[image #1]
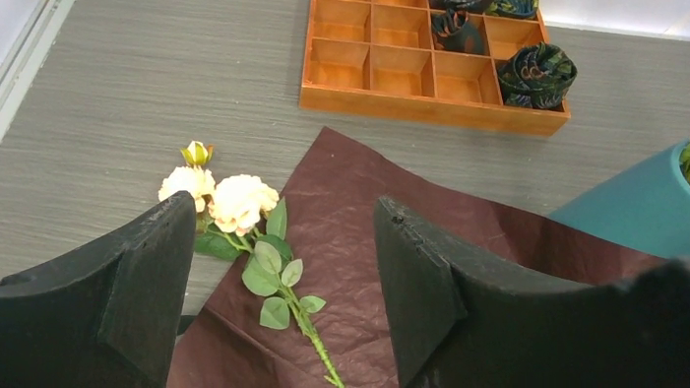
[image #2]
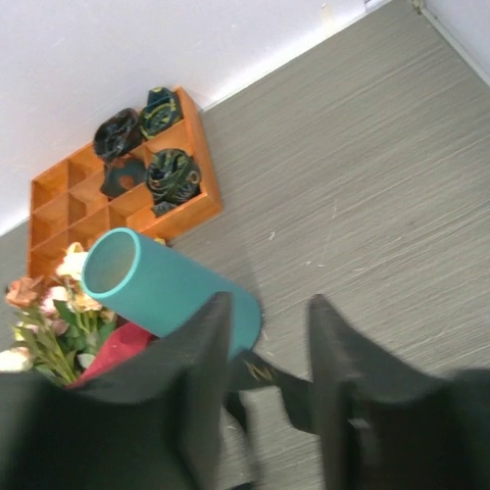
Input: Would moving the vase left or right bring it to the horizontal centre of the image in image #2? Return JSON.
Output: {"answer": "right"}
